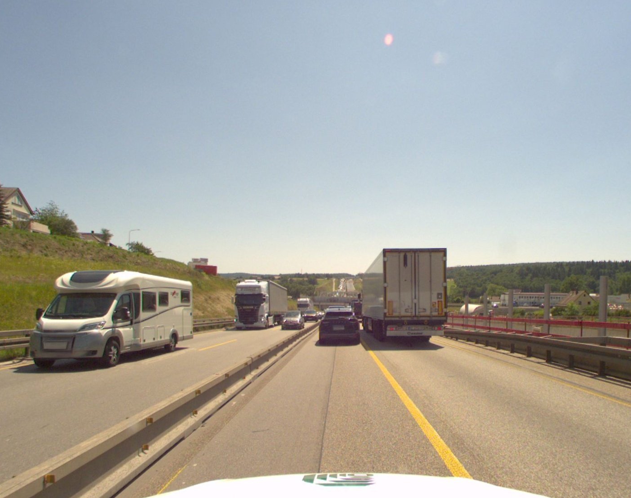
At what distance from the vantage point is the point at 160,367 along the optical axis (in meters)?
11.6

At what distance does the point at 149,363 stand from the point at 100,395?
496 centimetres

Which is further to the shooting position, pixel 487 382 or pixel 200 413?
pixel 487 382

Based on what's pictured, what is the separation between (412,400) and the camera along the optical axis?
6.86 m

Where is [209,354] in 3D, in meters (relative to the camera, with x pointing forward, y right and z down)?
(14.71, -3.57, 3.58)

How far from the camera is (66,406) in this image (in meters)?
6.89

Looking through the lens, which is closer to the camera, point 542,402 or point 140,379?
point 542,402

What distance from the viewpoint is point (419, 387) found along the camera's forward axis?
26.2ft

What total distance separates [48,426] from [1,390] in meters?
3.85

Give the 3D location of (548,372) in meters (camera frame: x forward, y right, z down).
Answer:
(9.61, 5.42, 2.81)

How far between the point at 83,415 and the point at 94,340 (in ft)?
20.3

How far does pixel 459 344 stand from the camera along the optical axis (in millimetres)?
17582

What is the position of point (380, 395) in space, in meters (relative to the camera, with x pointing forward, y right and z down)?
(7.38, 1.16, 2.54)

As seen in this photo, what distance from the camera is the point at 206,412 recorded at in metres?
5.98

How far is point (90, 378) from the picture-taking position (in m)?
9.73

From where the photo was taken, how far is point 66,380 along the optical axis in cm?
949

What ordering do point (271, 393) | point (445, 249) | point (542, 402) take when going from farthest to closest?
point (445, 249)
point (271, 393)
point (542, 402)

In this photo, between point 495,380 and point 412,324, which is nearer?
point 495,380

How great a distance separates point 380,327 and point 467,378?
1075cm

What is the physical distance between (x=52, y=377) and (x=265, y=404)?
20.1 feet

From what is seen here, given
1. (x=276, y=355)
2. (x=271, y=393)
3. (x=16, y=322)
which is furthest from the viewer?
(x=16, y=322)

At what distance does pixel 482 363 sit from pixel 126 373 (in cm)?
930

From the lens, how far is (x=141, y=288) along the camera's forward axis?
1391 centimetres
